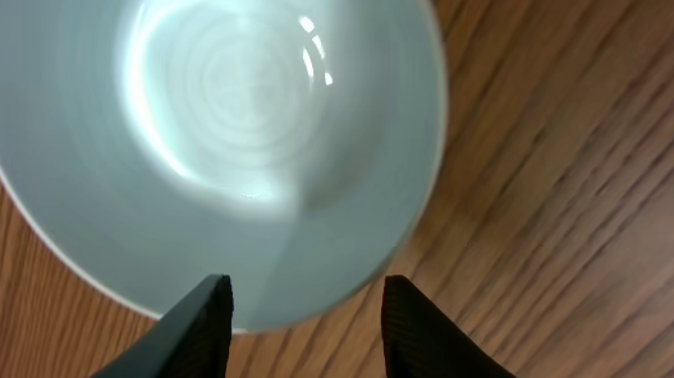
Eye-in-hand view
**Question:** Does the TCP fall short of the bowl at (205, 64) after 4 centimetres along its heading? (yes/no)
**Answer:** yes

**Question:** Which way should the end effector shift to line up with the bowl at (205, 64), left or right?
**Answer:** left

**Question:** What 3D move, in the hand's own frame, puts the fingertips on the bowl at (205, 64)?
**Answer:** left by 3.2 centimetres, then up by 3.9 centimetres, then forward by 6.6 centimetres

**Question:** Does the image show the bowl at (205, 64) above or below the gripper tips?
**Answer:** above

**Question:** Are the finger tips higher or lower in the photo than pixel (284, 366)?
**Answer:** higher

